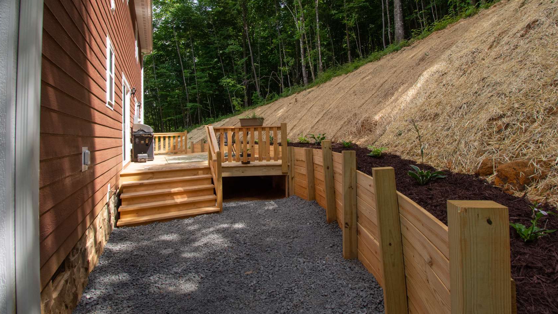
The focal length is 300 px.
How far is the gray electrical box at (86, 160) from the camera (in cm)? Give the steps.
Edges: (86, 146), (86, 170)
Real span ~ 23.5 cm
Apparent span = 170 - 146 = 24 px
Depth = focal length * real span / apparent span = 300 * 23.5 / 24 = 293.8 cm
